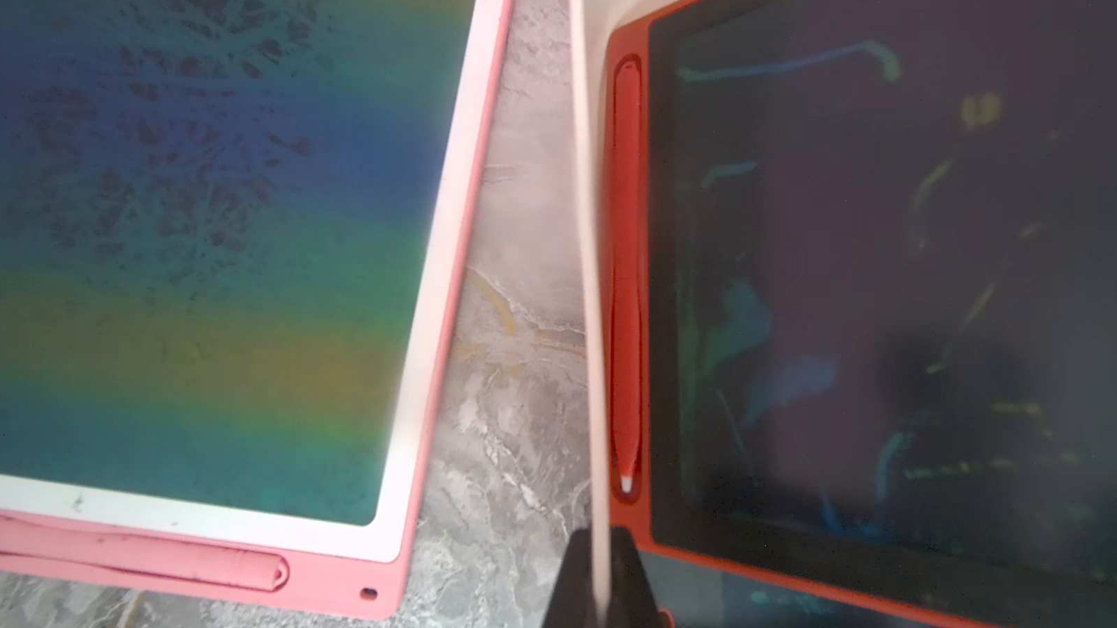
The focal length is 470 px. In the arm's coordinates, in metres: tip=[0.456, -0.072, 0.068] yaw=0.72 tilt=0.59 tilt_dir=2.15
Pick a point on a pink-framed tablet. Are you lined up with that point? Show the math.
Pink-framed tablet: at (220, 98)
Going straight down, the gripper lands at: (586, 473)
Error right in the image ≈ -0.116 m
Error up in the image ≈ 0.111 m
Image right, in the arm's axes = (cos(yaw), sin(yaw)) = (cos(0.72), sin(0.72)) = (0.752, 0.659)
Image up, in the arm's axes = (-sin(yaw), cos(yaw)) = (-0.659, 0.752)
Move = error right · image right + error up · image up = -0.116 · (0.752, 0.659) + 0.111 · (-0.659, 0.752) = (-0.160, 0.007) m
Target = tip + move = (0.456, -0.072) + (-0.160, 0.007) = (0.296, -0.065) m
Length of the move = √((-0.160)² + 0.007²) = 0.160 m
Lined up (within 0.02 m)? 0.160 ≥ 0.02, so no
